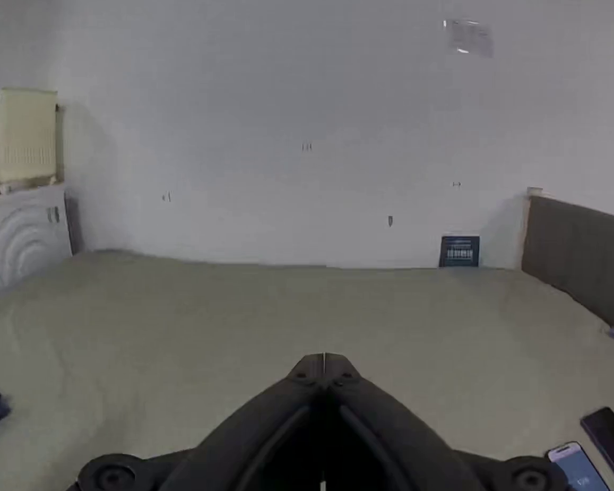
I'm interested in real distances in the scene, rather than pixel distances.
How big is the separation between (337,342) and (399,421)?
2.072 feet

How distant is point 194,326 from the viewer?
72.2 cm

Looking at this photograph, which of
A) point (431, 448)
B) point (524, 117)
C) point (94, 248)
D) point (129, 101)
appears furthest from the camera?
point (94, 248)

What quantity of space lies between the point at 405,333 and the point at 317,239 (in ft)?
2.029

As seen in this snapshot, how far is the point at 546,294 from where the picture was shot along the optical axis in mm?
751

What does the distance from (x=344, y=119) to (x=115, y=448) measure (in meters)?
1.184

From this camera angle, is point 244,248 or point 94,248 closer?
point 244,248

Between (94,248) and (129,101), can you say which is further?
(94,248)

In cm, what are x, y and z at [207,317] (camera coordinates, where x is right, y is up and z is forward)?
(-26.9, -19.5, 77.7)

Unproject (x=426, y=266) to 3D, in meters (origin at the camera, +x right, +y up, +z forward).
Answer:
(0.500, -0.094, 1.202)

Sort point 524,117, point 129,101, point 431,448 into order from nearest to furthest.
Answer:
point 431,448 → point 524,117 → point 129,101

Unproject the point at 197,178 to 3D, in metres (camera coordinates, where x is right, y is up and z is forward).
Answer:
(-0.471, 0.280, 1.220)

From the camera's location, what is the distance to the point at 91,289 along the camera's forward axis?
87.3 centimetres

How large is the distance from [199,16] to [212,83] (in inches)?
13.54

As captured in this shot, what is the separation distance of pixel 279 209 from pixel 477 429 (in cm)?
101.8

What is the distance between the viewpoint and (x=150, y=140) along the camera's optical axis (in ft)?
3.937

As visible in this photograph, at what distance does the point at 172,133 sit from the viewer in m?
1.180

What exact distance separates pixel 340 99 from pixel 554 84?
100.4 centimetres

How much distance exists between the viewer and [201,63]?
3.553 ft

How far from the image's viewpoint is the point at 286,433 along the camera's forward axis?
6.8 cm

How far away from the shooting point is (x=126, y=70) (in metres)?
1.119

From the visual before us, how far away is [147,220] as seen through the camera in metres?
1.301
